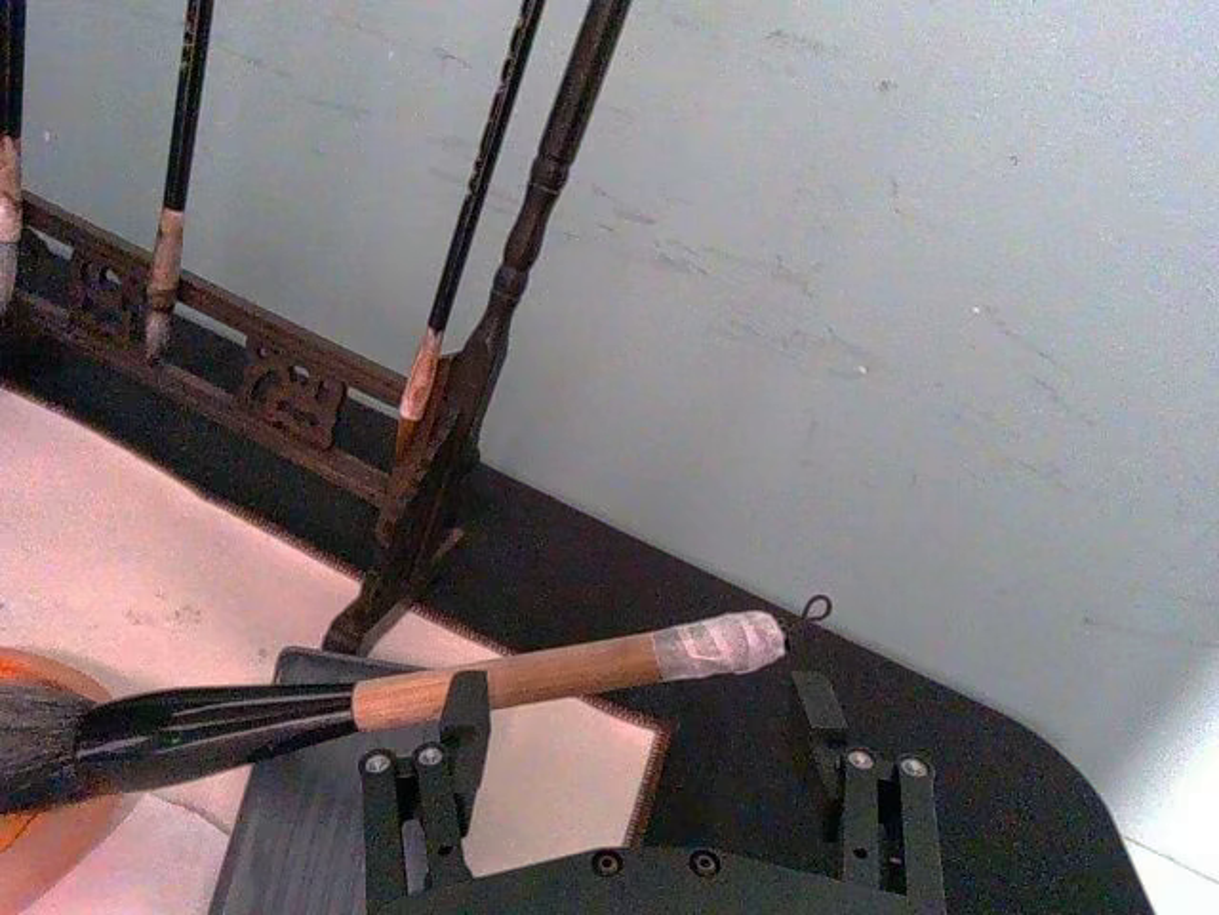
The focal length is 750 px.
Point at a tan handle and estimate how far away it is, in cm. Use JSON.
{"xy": [738, 643], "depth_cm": 19.3}
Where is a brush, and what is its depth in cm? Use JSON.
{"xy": [69, 752], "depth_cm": 18.5}
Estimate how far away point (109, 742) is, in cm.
18.7
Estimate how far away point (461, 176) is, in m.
0.434
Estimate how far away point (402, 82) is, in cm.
42.6
